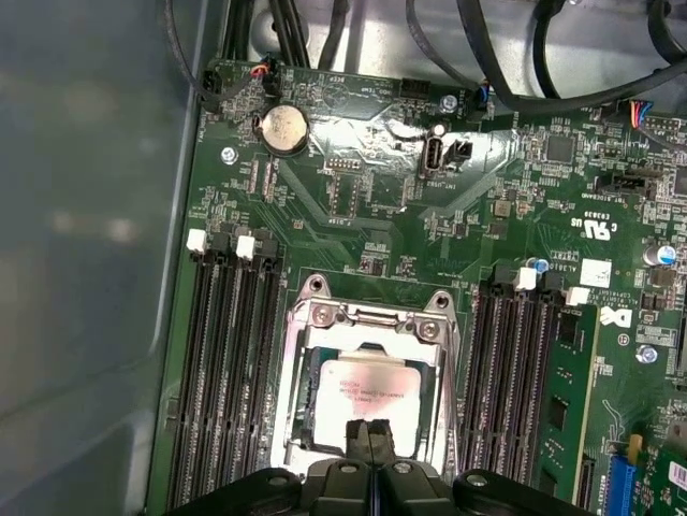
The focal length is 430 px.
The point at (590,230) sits nineteen centimetres from the camera.
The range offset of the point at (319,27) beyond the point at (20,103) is eleven centimetres.
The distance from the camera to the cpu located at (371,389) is eighteen centimetres.
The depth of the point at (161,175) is seventeen centimetres.
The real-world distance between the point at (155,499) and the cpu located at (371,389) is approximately eleven centimetres.
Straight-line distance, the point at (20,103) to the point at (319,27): fifteen centimetres.
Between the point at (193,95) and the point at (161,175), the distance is four centimetres.
